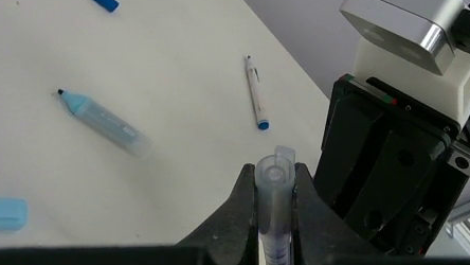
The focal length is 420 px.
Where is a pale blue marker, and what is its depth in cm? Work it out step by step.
Position in the image: (82, 106)
Edge pixels: (58, 90), (148, 151)
Span in the image = √((148 - 58)² + (151 - 90)²) = 109 px
True span ≈ 10.5 cm
Depth = focal length × true span / span in the image = 420 × 10.5 / 109 = 40.5 cm
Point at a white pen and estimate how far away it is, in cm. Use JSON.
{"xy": [254, 80], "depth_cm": 63.9}
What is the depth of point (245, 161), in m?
0.54
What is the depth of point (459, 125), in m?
0.18
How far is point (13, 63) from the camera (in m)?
0.39
